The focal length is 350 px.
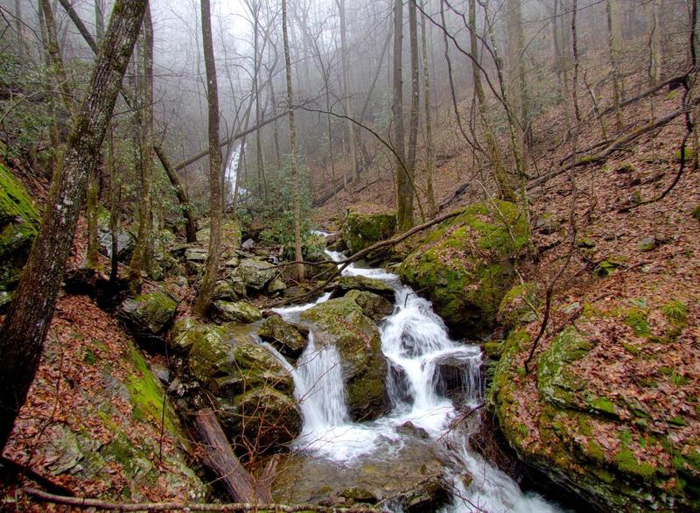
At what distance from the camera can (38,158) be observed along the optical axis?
9453 millimetres

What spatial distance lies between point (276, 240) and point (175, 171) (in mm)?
4889

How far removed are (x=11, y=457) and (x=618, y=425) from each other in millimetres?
5935

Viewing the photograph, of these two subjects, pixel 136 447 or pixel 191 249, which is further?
pixel 191 249

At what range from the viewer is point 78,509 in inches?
120

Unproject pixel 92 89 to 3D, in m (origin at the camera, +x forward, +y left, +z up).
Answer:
(3.35, 2.45, 1.58)

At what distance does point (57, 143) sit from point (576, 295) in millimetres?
11489

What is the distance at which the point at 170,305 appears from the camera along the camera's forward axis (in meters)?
7.14

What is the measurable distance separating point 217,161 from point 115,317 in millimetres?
3840

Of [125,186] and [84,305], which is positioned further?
[125,186]

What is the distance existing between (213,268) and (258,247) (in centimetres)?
737

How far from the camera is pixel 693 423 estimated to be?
3.56 meters

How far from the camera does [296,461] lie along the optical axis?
546cm

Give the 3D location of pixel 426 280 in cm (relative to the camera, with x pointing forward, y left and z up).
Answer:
(843, -183, -57)

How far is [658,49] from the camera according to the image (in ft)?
38.4

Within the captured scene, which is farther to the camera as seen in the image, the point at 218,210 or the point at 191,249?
the point at 191,249

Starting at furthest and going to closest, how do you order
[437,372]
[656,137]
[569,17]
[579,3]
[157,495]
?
[579,3], [569,17], [656,137], [437,372], [157,495]

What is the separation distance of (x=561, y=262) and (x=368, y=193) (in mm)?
14022

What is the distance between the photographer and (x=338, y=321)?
772cm

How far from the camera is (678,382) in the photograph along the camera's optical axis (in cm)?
386

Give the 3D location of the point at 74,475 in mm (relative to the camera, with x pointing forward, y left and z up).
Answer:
(3324, 2593, -2065)

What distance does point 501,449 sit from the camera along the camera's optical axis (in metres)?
5.03

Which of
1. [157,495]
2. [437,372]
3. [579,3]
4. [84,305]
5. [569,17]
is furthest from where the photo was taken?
[579,3]
